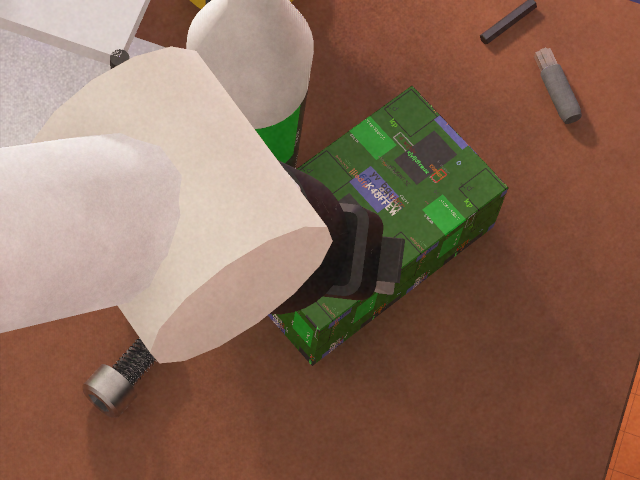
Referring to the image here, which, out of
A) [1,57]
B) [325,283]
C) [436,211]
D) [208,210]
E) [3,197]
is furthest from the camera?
[1,57]

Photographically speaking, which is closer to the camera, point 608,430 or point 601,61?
point 608,430

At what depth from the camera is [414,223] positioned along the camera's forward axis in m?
1.239

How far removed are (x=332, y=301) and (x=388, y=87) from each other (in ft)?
0.677

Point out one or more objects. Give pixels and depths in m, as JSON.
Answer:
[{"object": "bolt", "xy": [118, 380], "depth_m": 1.215}]

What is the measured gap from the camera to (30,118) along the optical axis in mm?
1306

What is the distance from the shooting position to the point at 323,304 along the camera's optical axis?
3.973 ft

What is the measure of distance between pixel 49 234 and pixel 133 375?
53.2 cm

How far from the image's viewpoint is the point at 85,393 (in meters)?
1.227

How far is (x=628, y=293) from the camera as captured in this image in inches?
51.24

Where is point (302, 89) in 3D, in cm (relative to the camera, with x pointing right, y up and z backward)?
(-1.1, 9.1, -115.3)

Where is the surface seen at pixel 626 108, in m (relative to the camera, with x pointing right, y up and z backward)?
(0.218, 0.093, -1.360)

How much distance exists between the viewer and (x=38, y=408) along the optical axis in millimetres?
1235

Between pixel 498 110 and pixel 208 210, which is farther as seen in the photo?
pixel 498 110

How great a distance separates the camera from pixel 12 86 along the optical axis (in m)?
1.315

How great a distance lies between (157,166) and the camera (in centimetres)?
75.6

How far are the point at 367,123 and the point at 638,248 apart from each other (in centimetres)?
21.1

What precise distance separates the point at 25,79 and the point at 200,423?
0.895 ft
